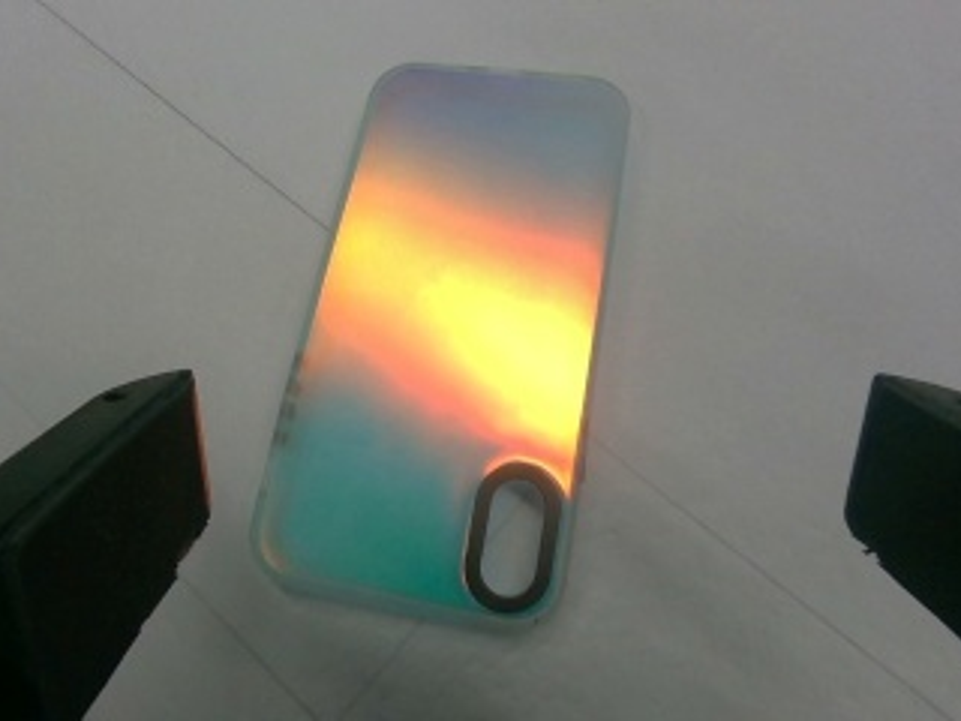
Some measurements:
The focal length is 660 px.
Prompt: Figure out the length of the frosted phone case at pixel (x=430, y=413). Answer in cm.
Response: 15.4 cm

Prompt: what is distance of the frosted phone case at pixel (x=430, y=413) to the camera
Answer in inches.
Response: 6.6 in

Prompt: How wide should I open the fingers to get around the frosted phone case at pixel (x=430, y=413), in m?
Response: 0.074 m

